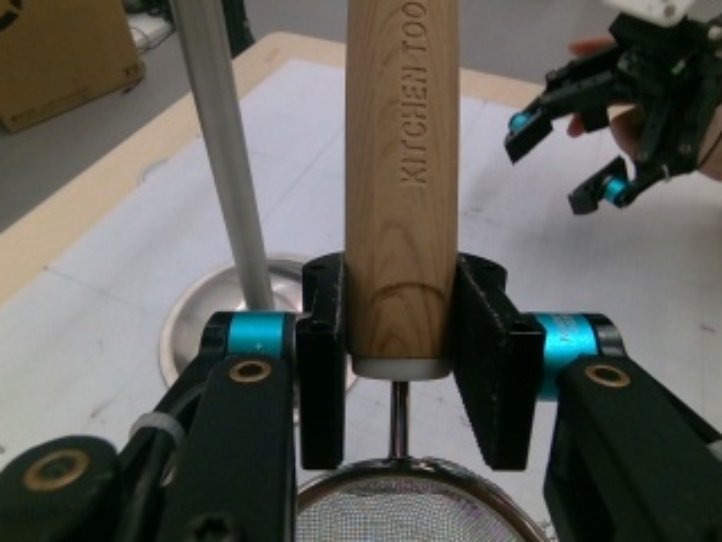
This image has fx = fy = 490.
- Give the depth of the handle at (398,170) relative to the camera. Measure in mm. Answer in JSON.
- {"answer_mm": 85}
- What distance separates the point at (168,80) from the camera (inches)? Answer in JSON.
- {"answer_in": 74.2}
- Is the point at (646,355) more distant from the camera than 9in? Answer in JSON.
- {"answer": true}
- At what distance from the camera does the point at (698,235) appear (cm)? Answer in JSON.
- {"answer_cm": 42.8}
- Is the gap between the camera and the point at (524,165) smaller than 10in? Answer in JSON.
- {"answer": false}
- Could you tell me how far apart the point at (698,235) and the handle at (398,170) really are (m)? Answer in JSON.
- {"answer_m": 0.447}
